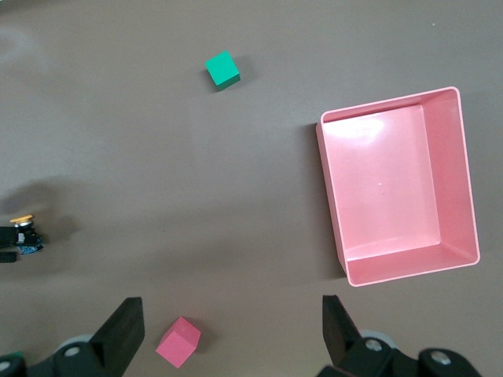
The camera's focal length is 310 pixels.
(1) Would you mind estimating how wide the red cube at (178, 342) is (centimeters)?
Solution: Around 6.9cm
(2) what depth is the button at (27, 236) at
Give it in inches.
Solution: Around 24.5in
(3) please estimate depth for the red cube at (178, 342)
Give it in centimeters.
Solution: Around 61.6cm
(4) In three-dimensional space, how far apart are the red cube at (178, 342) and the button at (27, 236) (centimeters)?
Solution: Around 37.9cm
